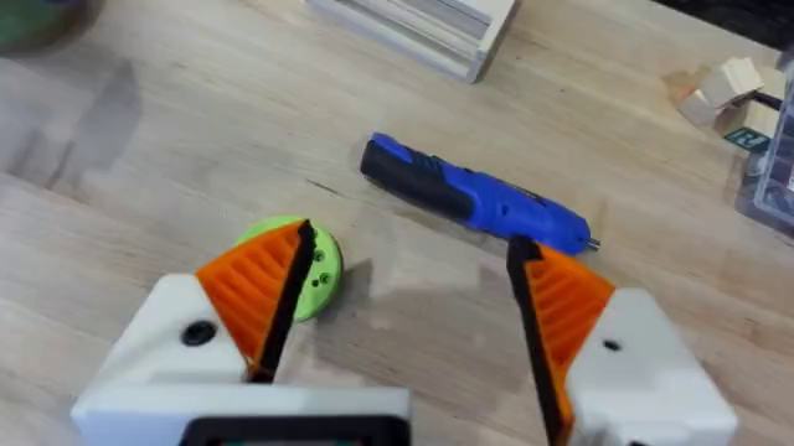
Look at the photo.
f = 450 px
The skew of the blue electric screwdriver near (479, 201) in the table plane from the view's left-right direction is 21 degrees.
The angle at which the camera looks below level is 78 degrees.
